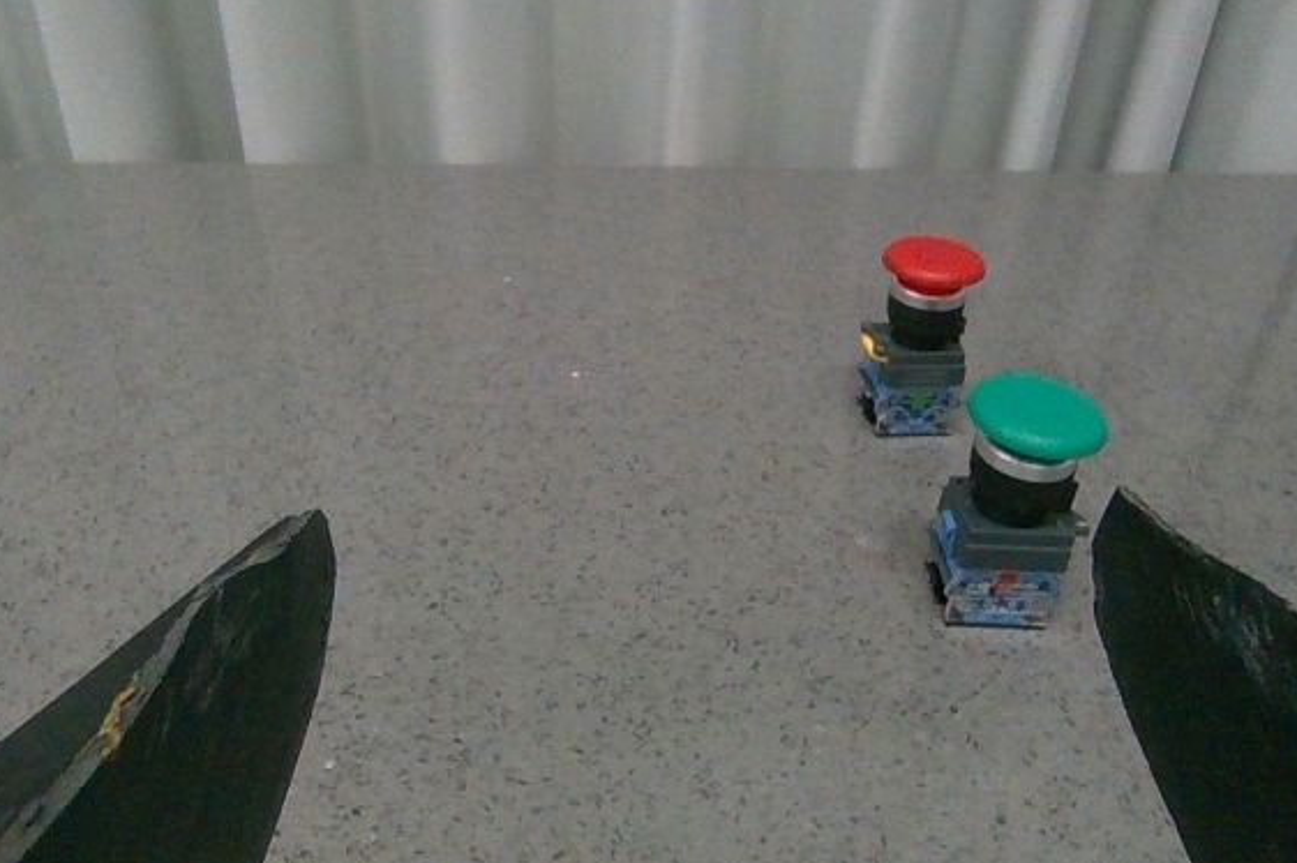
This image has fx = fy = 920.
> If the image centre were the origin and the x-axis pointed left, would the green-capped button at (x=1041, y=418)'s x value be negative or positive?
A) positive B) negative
B)
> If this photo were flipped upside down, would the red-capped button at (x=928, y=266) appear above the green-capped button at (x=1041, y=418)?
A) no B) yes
A)
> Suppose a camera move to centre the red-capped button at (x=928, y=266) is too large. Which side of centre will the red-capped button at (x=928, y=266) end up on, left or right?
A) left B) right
A)
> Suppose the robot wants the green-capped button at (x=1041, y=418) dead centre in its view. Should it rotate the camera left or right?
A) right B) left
A)
